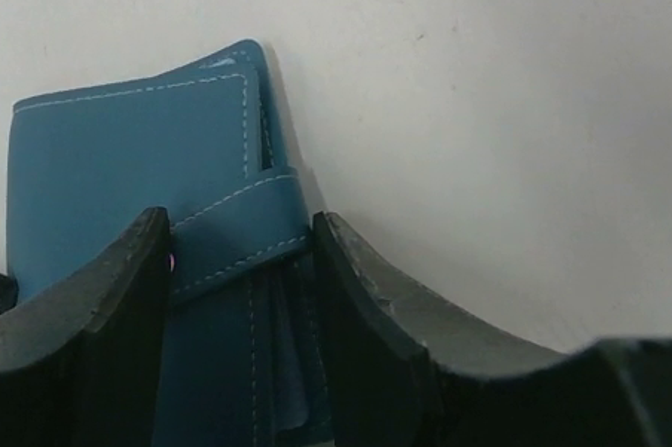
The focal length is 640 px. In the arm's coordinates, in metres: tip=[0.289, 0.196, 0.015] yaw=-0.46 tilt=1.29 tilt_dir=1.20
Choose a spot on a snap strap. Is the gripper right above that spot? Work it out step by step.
Snap strap: at (246, 216)
Spot straight below the gripper: (241, 223)
Gap right in the picture ≈ 0.002 m
Gap up in the picture ≈ 0.001 m
Picture right, in the arm's axes = (cos(yaw), sin(yaw)) = (cos(-0.46), sin(-0.46)) = (0.896, -0.444)
Picture up, in the arm's axes = (-sin(yaw), cos(yaw)) = (0.444, 0.896)
Move = gap right × picture right + gap up × picture up = 0.002 × (0.896, -0.444) + 0.001 × (0.444, 0.896) = (0.002, 0.000) m
Goal = tip + move = (0.289, 0.196) + (0.002, 0.000) = (0.291, 0.196) m
Length of the move = √(0.002² + 0.000²) = 0.002 m
Lined up (within 0.02 m)? 0.002 < 0.02, so yes
